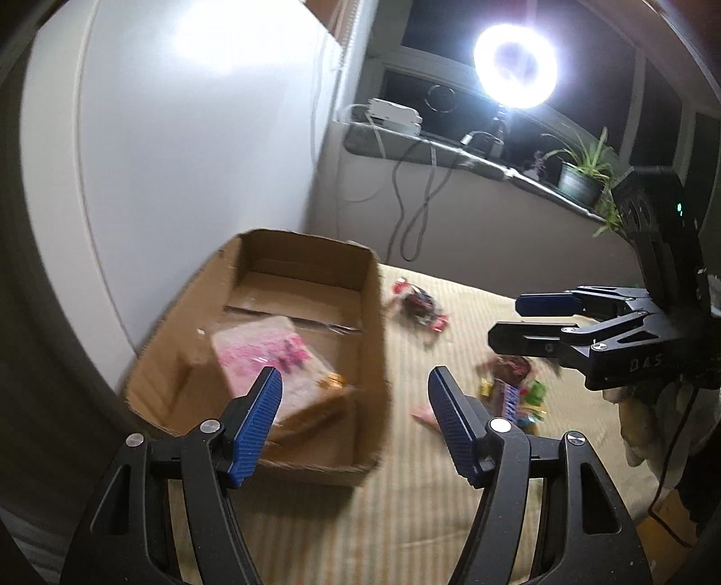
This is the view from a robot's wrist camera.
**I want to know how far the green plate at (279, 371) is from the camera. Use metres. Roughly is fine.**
Green plate not found

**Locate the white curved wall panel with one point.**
(180, 157)

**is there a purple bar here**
Yes

